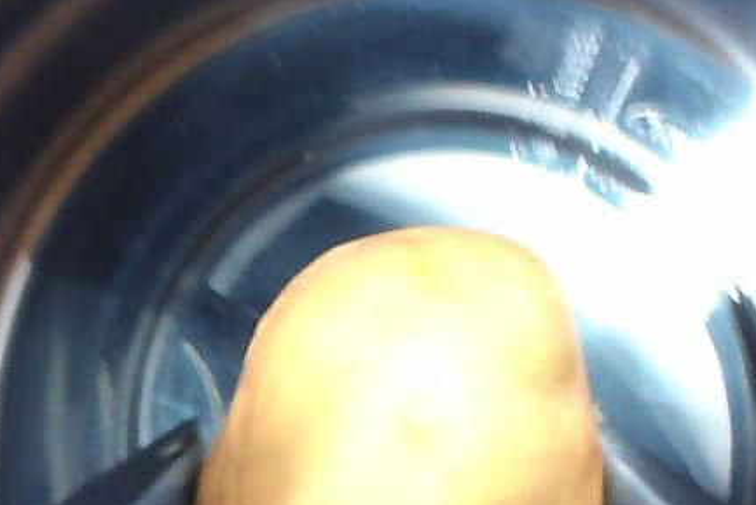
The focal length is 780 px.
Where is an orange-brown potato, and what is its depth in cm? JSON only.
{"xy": [398, 325], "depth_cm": 10.1}
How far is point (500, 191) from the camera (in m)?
0.174
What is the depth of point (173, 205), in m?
0.163
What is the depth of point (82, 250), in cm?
15.6
